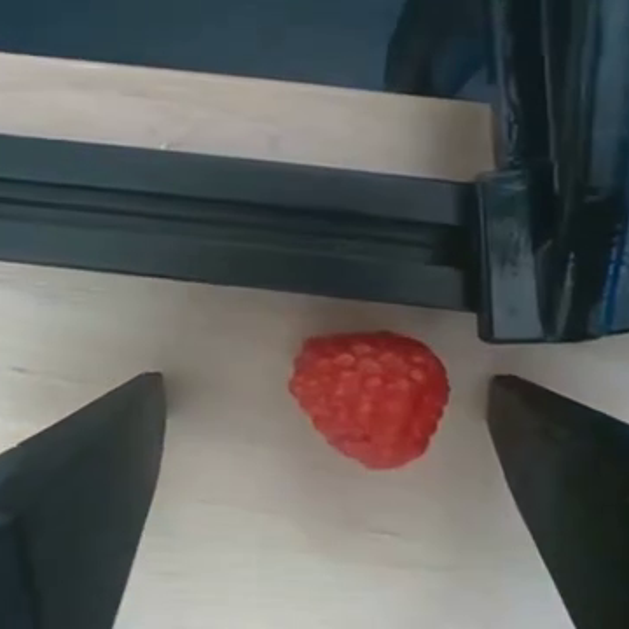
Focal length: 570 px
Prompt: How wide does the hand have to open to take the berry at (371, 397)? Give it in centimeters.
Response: 2.9 centimeters.

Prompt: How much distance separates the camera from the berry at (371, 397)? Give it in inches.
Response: 4.0 inches.

